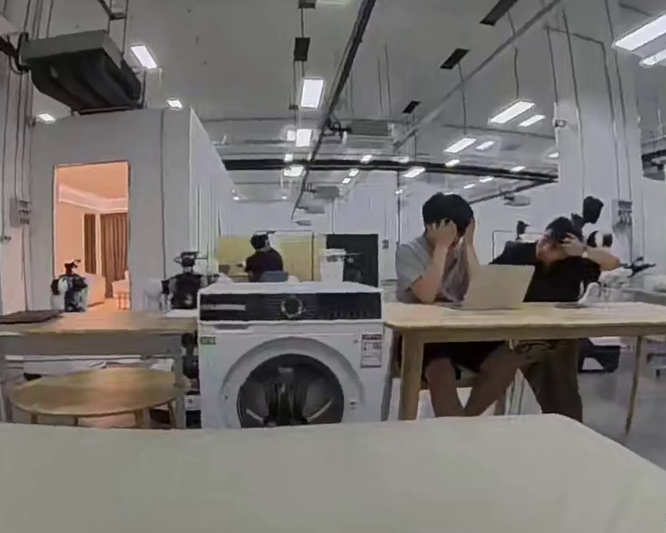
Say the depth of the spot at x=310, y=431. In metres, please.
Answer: roughly 1.0 metres
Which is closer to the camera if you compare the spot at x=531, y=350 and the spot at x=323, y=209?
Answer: the spot at x=531, y=350
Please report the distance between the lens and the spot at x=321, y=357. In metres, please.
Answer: roughly 1.5 metres
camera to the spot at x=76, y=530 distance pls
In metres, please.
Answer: roughly 0.5 metres
